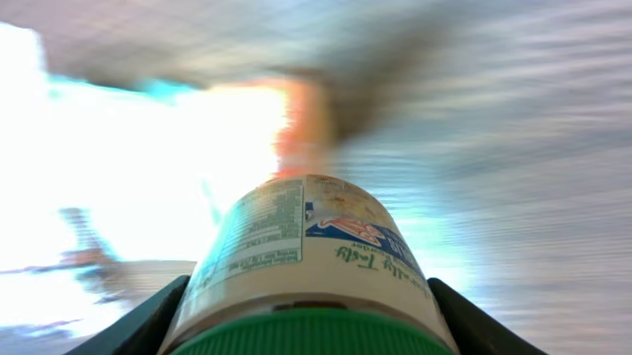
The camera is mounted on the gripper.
[request] How far would my fingertips travel in a straight line to get to the green-lidded jar at (308, 286) in cm?
[reply] 3.4 cm.
